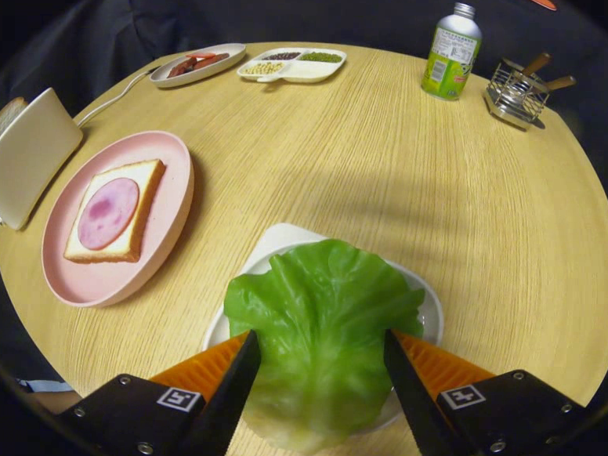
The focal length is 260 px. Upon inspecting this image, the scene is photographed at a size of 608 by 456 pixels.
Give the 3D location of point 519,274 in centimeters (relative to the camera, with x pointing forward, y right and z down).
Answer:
(15.7, 18.1, 4.5)

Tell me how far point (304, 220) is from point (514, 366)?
0.740 feet

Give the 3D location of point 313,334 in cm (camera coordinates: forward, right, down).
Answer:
(12.7, 0.4, 6.6)

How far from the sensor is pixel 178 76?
1.053 ft

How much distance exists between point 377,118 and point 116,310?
34.3 cm

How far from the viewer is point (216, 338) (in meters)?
0.151

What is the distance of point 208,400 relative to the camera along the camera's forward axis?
70 mm

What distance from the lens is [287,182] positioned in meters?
0.219

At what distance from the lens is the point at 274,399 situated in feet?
0.372

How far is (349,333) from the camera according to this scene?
0.417ft

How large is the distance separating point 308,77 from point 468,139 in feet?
0.731

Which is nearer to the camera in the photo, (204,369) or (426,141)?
(204,369)

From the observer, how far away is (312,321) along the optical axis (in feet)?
0.426

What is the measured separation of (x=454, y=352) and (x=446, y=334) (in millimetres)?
19

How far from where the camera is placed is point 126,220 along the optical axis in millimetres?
183

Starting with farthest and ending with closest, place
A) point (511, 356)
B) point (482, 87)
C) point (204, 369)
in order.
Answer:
point (482, 87) > point (511, 356) > point (204, 369)

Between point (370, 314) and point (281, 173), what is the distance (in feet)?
0.510

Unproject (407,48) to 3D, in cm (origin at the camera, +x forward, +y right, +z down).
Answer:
(41.0, 22.3, -47.8)

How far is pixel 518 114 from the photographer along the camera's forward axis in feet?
0.735

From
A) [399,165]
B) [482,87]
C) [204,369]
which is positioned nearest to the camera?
[204,369]

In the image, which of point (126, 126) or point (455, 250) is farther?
point (126, 126)

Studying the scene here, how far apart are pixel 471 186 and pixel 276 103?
248 millimetres
